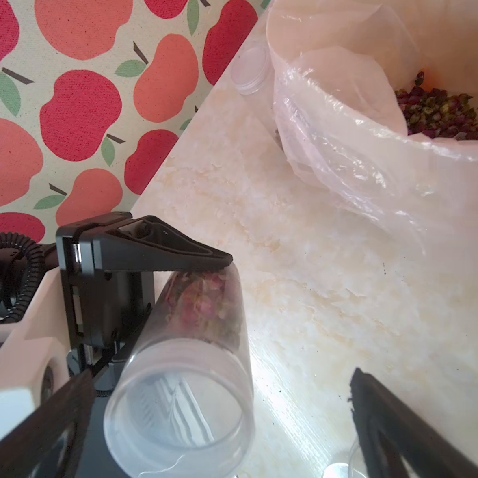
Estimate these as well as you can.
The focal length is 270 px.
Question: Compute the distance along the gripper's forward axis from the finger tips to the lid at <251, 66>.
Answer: ~33.0 cm

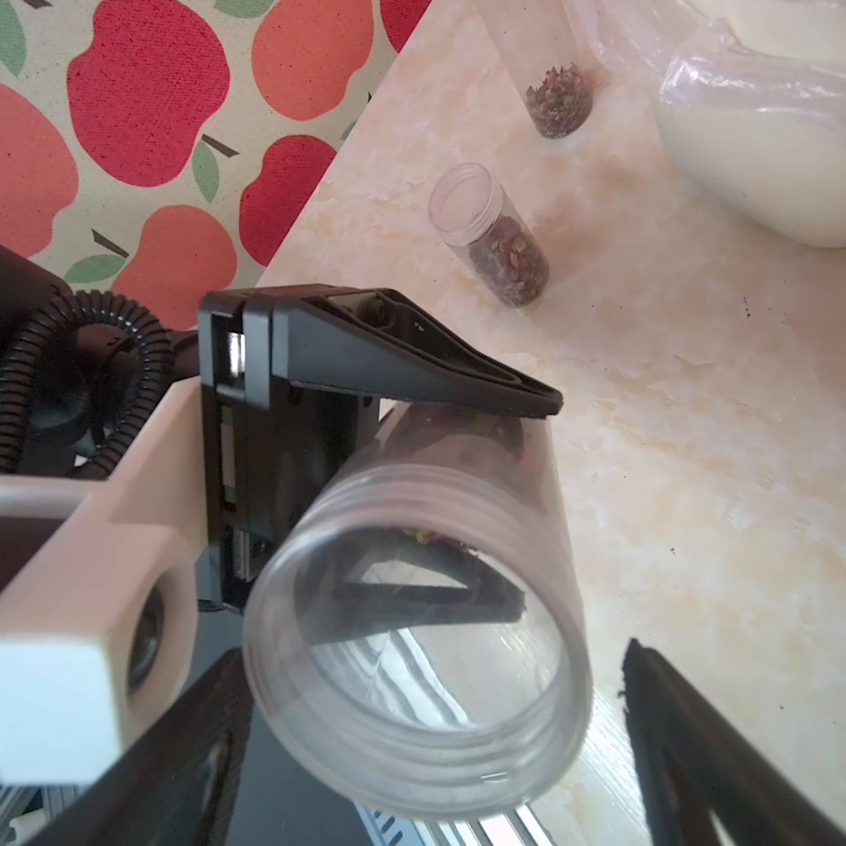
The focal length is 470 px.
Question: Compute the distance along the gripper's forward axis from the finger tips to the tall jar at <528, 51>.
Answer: ~39.0 cm

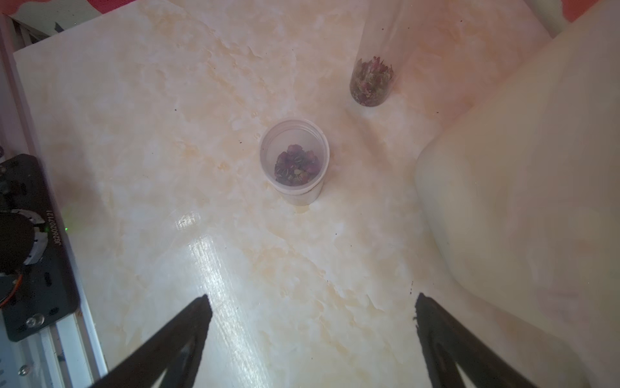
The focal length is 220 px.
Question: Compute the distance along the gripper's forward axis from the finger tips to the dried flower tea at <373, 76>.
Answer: ~21.6 cm

